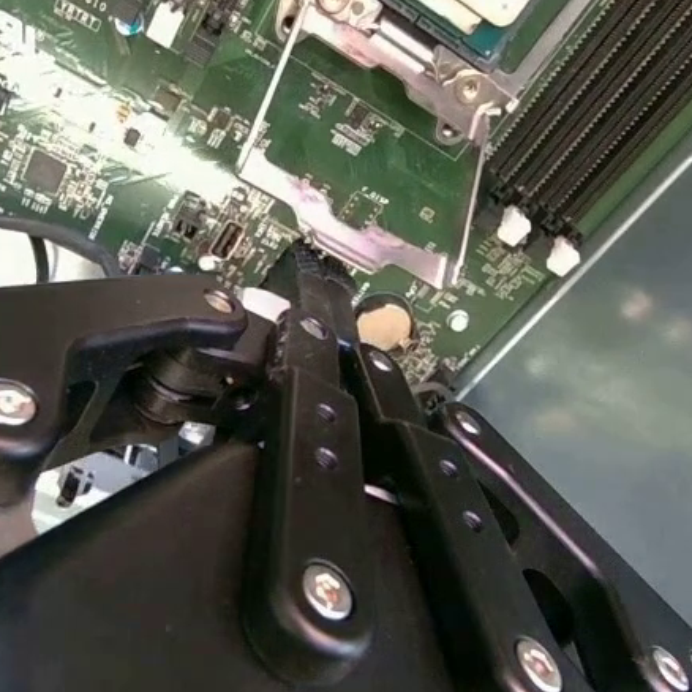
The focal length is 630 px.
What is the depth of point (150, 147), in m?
0.190
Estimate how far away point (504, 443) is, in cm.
11.9
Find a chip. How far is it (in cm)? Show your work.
Location: (43, 171)
Edges: (26, 165), (62, 181)
Size in pixels = sqrt((62 - 26)**2 + (181 - 165)**2) = 39 px
Real size ~ 1.2 cm
Distance = focal length * real size / size in pixels = 630 * 1.2 / 39 = 19.4 cm
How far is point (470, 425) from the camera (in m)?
0.118
